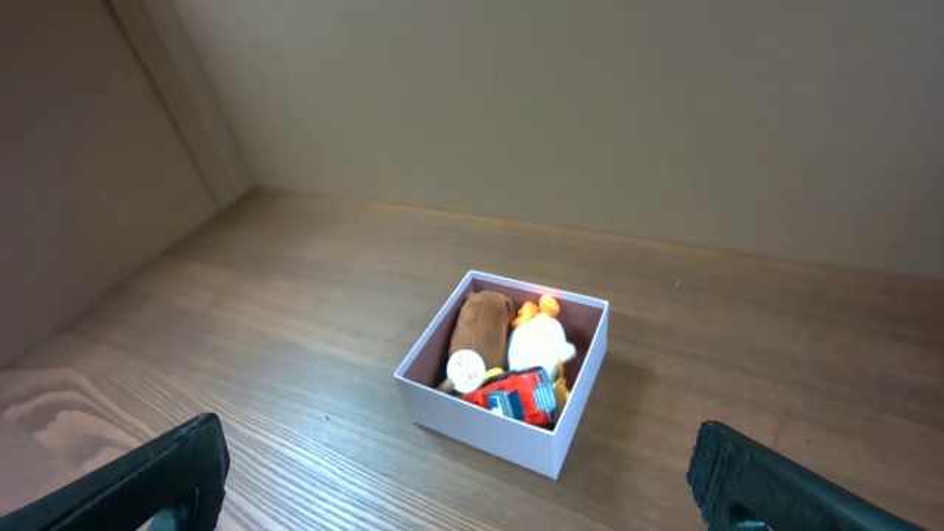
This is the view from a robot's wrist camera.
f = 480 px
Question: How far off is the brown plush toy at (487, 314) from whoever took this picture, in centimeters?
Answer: That's 58.6 centimeters.

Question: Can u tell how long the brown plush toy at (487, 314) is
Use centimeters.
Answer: It comes to about 12.4 centimeters.

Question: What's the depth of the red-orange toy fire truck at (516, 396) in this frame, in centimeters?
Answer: The depth is 49.4 centimeters.

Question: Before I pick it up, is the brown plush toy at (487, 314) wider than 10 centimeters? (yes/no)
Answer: no

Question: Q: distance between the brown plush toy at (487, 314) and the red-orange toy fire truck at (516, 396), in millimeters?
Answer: Just about 121 millimeters.

